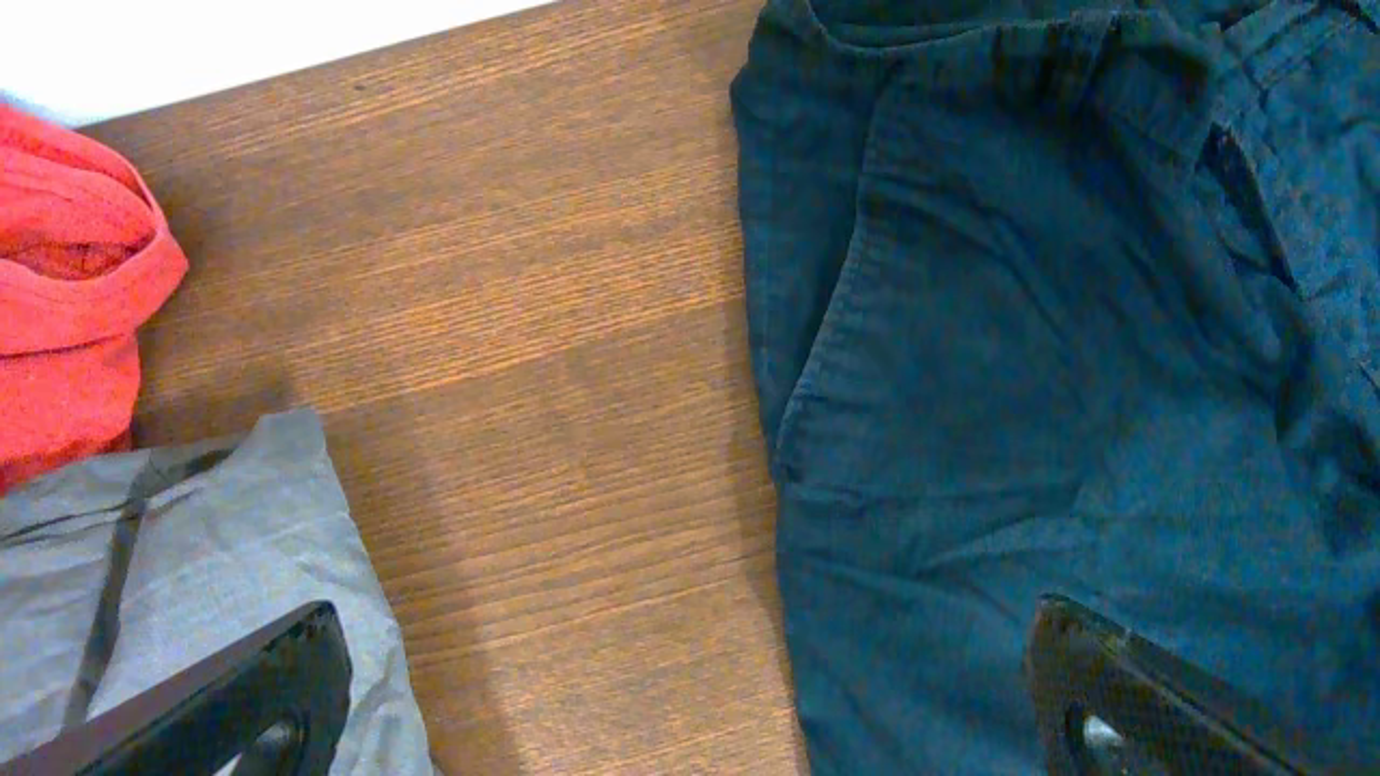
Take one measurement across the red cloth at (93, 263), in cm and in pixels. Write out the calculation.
Actual size ≈ 12.1 cm
Endpoints: (93, 141), (93, 453)
Size in the image = 453 − 141 = 312 px
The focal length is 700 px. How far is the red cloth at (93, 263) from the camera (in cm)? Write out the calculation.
Distance = focal length × actual size / size in the image = 700 × 12.1 / 312 = 27.1 cm
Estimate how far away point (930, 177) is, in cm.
28.2
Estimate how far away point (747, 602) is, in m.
0.270
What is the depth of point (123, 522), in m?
0.248
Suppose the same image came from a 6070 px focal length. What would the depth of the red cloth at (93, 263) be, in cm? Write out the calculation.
Distance = focal length × actual size / size in the image = 6070 × 12.1 / 312 = 235.4 cm
